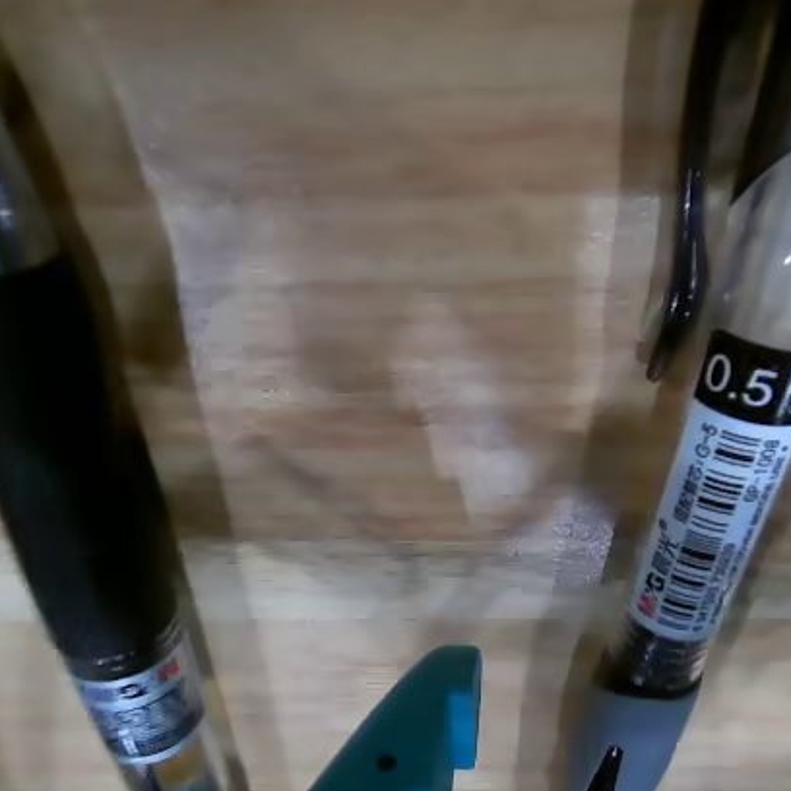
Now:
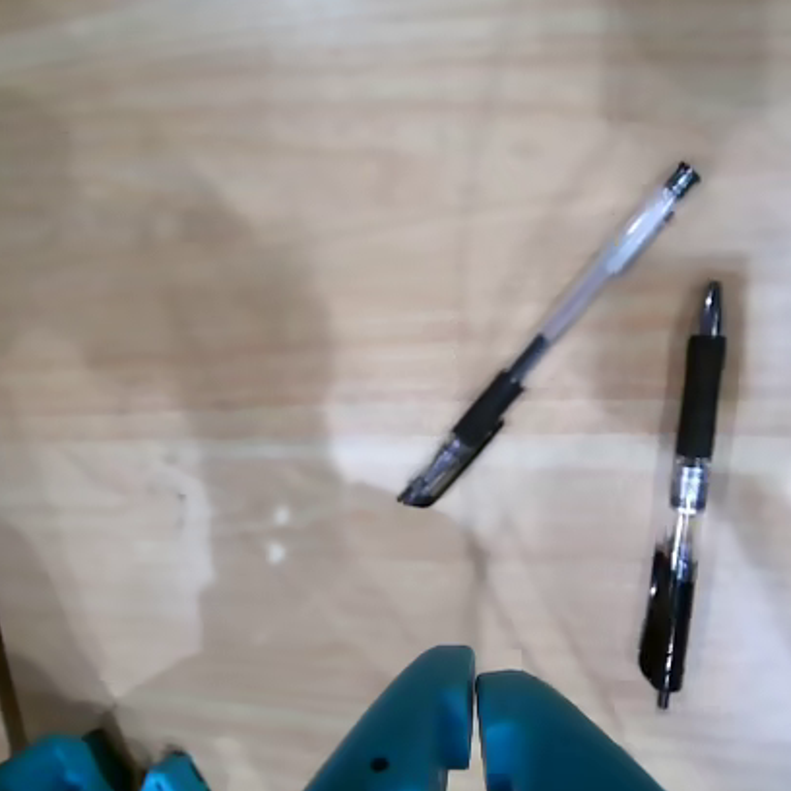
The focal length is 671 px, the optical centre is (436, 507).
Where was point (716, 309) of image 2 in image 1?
moved
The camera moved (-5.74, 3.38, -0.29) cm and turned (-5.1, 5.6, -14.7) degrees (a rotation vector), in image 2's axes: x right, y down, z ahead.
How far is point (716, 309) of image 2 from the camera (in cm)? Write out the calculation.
Same point in image 1: it moved, so can't triangulate
Depth by eye ≈ 17.6 cm
